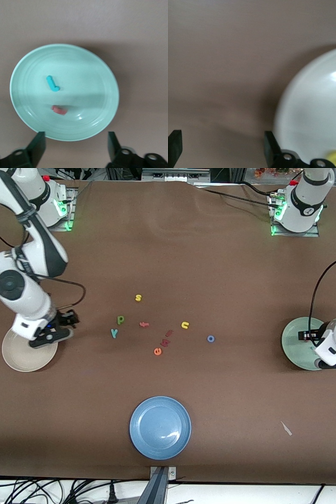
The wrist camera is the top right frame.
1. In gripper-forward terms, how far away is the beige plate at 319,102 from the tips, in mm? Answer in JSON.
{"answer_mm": 49}
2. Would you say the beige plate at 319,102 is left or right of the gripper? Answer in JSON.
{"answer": "right"}
